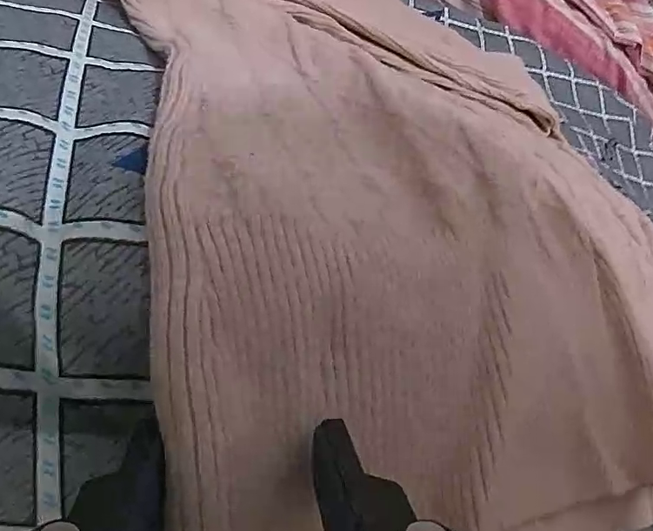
Assess if the spot at (x=165, y=462) is at a larger distance from the camera than the spot at (x=607, y=3). (Y/N) N
Assess if the spot at (x=589, y=333) is at a larger distance from the camera than the spot at (x=342, y=429). (Y/N) Y
Assess if the spot at (x=354, y=389) is at a larger distance from the camera than the spot at (x=499, y=174). (Y/N) N
please estimate depth for the spot at (x=614, y=382)
Round it. Spell it out. eighteen centimetres
In the actual world, the spot at (x=354, y=389) is how far from the spot at (x=499, y=174)? Round it. Spell it out. twelve centimetres
